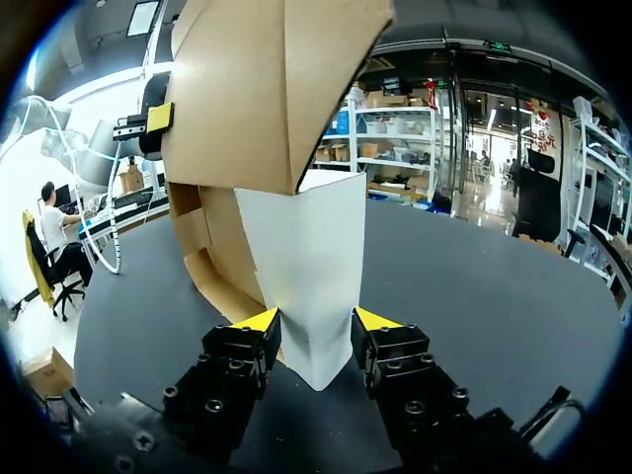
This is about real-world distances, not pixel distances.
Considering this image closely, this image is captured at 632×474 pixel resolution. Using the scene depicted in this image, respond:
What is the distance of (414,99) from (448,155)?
0.81 meters

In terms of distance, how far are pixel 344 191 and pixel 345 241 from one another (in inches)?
0.87

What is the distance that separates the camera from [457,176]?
2.05 m

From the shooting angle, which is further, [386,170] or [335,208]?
[386,170]

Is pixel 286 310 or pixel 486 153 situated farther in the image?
pixel 486 153

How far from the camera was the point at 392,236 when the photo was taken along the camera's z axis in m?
0.34

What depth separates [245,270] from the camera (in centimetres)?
19.6

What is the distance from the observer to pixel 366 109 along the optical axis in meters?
2.34

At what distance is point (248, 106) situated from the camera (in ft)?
0.23

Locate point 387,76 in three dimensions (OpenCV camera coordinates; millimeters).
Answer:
(1360, -3159, 3018)

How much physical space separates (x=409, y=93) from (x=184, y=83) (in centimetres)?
277.8

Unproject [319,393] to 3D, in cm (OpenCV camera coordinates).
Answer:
(0.1, 10.8, 11.5)

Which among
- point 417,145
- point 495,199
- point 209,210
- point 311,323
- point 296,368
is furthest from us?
point 495,199

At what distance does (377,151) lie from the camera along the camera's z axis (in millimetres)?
2600

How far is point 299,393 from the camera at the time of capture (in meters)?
0.12

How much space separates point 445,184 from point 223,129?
8.857ft

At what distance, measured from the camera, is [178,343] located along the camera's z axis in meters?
0.15
